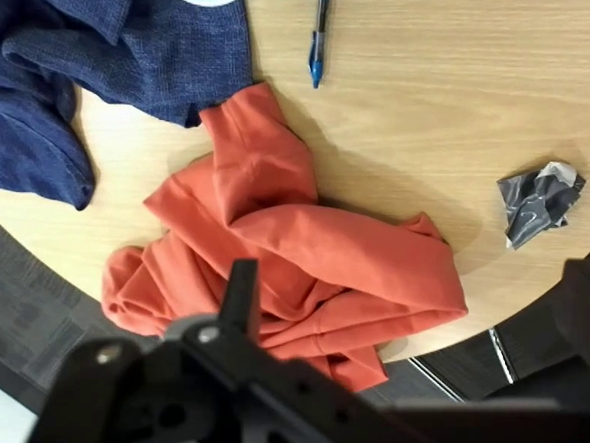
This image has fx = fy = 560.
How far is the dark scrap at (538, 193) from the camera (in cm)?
52.3
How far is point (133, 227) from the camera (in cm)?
77.5
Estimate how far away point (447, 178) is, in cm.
56.8
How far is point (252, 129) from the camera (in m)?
0.573
